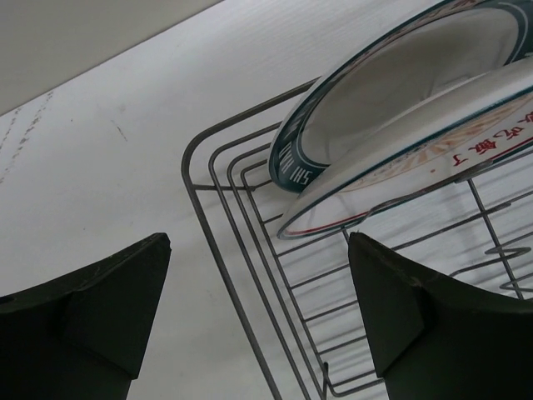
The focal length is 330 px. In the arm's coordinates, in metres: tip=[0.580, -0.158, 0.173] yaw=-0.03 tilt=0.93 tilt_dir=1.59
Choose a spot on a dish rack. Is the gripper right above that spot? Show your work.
Dish rack: pixel (234, 189)
Going straight down, the gripper lands at: (274, 228)
Offset right in the picture ≈ -0.034 m
Offset up in the picture ≈ 0.035 m
Picture right, in the arm's axes = (cos(yaw), sin(yaw)) = (cos(-0.03), sin(-0.03)) = (1.000, -0.030)
Picture up, in the arm's axes = (-sin(yaw), cos(yaw)) = (0.030, 1.000)
Move = offset right × picture right + offset up × picture up = -0.034 × (1.000, -0.030) + 0.035 × (0.030, 1.000) = (-0.033, 0.036) m
Target = tip + move = (0.580, -0.158) + (-0.033, 0.036) = (0.547, -0.122) m
Distance to move = √((-0.033)² + 0.036²) = 0.049 m
Lined up (within 0.02 m)? 0.049 ≥ 0.02, so no
